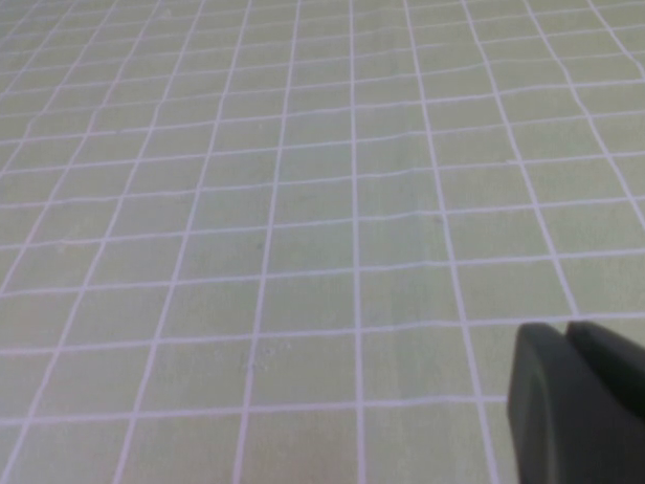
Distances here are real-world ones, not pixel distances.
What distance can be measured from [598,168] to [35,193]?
0.389 m

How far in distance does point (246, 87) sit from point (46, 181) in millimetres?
188

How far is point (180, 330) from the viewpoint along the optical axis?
0.339 meters

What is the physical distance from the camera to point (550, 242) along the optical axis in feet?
1.197

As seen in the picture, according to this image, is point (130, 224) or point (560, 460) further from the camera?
point (130, 224)

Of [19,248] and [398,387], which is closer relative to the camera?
[398,387]

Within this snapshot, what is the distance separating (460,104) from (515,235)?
16.6 centimetres

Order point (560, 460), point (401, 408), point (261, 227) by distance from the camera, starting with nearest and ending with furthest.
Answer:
point (560, 460) → point (401, 408) → point (261, 227)

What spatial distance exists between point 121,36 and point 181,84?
0.156 meters

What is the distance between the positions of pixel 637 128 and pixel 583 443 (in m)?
0.426

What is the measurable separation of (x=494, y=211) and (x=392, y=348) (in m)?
0.127

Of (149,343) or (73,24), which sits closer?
(149,343)

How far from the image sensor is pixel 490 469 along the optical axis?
0.261 metres

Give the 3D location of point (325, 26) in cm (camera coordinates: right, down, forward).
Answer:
(0.3, -21.9, 65.6)

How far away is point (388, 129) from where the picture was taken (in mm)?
484

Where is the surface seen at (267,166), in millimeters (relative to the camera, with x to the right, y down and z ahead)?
(-40, -55, 463)

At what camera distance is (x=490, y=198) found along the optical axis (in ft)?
1.324

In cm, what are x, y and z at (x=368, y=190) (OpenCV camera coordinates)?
(3.0, -3.5, 42.6)

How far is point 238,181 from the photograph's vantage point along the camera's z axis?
450mm

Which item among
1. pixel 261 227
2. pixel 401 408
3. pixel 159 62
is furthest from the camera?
pixel 159 62

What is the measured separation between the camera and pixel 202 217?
1.380 ft

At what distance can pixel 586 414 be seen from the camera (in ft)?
0.271

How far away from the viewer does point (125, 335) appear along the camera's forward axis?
0.341 m
